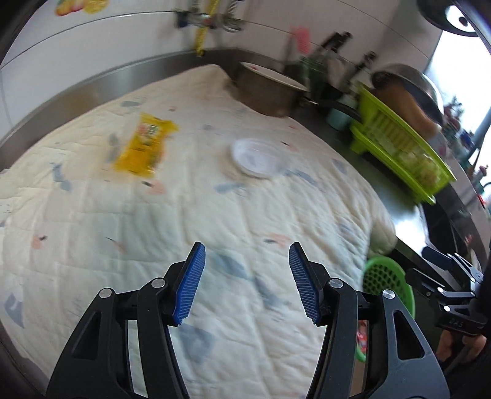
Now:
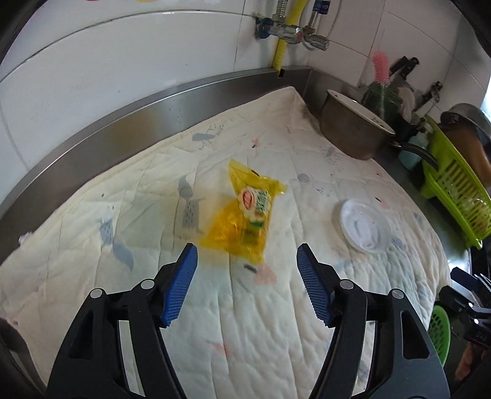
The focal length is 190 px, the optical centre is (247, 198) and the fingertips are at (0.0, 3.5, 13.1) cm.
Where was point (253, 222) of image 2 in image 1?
[144, 142]
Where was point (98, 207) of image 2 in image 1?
[53, 152]
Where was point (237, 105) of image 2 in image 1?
[158, 80]
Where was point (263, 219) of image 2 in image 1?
[151, 140]
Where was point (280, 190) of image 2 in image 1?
[173, 128]
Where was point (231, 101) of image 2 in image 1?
[153, 77]
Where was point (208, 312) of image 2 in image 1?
[113, 217]
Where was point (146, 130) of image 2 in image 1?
[88, 99]
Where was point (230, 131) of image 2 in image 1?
[152, 100]
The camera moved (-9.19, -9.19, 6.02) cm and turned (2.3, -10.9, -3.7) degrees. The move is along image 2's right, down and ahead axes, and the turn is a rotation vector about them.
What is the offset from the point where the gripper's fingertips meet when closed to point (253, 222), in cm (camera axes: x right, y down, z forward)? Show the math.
Same point in image 1: (144, 142)
Lens distortion: too large to triangulate
Estimated depth ≈ 17.6 cm
Right of the camera = (x − centre x) × depth / focal length = (253 − 247) × 17.6 / 190 = 0.6 cm
Down from the camera = (y − centre y) × depth / focal length = (222 − 198) × 17.6 / 190 = 2.2 cm
Offset = (right, down, depth) − fingertips = (0.6, 2.2, 17.6) − (0.0, 3.5, 13.1) = (0.6, -1.3, 4.5) cm
Would closing now pinch that exact spot? no
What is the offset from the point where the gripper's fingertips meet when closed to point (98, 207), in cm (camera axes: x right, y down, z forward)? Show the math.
Same point in image 1: (53, 152)
Lens distortion: too large to triangulate
Estimated depth ≈ 16.5 cm
Right of the camera ≈ -16.8 cm
Down from the camera ≈ 1.1 cm
Offset = (right, down, depth) − fingertips = (-16.8, 1.1, 16.5) − (0.0, 3.5, 13.1) = (-16.8, -2.4, 3.4) cm
Would closing now pinch that exact spot? no
